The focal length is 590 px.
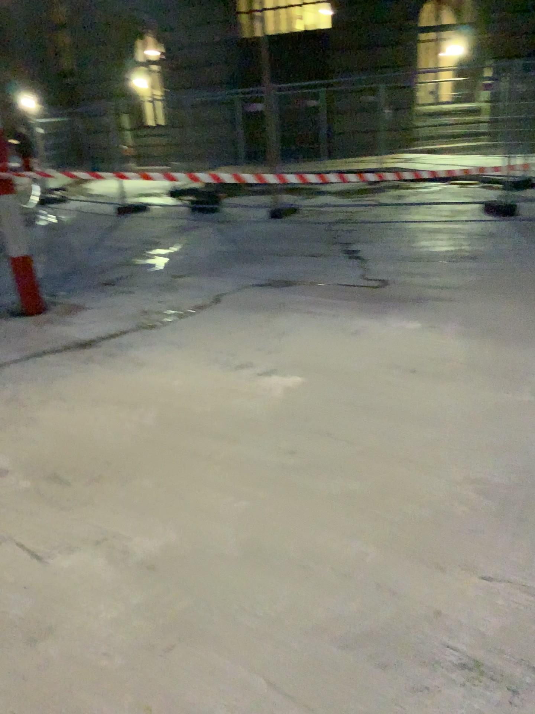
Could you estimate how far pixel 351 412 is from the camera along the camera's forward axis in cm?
309

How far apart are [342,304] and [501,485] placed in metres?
2.78

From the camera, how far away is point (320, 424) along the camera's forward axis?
2990 millimetres

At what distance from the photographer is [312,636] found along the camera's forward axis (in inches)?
68.4

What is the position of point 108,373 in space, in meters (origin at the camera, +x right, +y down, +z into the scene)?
(-1.02, 0.16, 3.84)

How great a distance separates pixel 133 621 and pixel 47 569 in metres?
0.45

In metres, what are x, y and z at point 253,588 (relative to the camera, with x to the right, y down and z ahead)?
(-0.04, 0.78, 1.94)

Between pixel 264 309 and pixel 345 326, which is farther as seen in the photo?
pixel 264 309

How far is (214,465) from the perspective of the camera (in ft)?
8.78

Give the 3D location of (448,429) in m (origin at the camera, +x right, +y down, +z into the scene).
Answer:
(0.88, 0.39, 2.84)

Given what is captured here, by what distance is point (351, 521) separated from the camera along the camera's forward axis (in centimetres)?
222

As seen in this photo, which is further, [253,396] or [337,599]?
[253,396]

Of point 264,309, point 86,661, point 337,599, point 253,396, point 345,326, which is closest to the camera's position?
point 86,661

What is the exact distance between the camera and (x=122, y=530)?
7.50 feet

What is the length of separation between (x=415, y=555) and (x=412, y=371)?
1.67m

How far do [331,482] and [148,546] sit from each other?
0.79m

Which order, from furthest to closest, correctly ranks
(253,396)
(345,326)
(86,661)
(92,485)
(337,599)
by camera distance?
(345,326) > (253,396) > (92,485) > (337,599) > (86,661)

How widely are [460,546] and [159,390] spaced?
203 centimetres

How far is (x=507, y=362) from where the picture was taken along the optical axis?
3.57m

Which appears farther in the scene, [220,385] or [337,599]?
[220,385]

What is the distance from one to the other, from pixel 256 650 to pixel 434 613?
545mm

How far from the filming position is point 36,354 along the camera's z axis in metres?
4.28

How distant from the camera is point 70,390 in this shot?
11.9 ft
